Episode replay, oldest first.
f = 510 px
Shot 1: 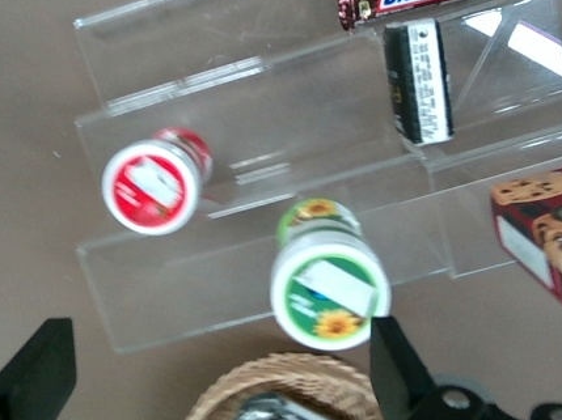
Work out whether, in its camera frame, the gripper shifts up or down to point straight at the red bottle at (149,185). up
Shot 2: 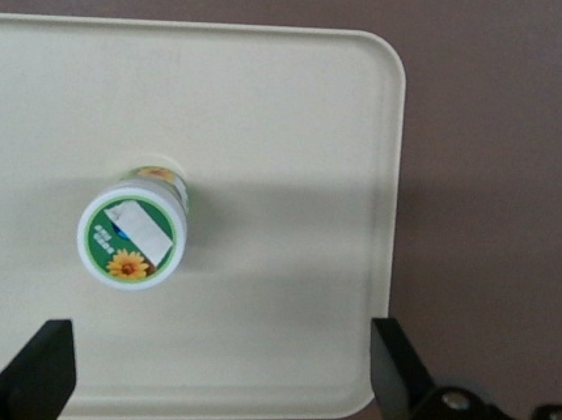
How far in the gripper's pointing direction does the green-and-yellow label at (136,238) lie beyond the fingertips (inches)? 3.8
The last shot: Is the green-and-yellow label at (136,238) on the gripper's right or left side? left
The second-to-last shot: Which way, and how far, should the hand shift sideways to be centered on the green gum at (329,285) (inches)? right: 1.7
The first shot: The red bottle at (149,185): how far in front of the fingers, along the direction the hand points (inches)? 5.6
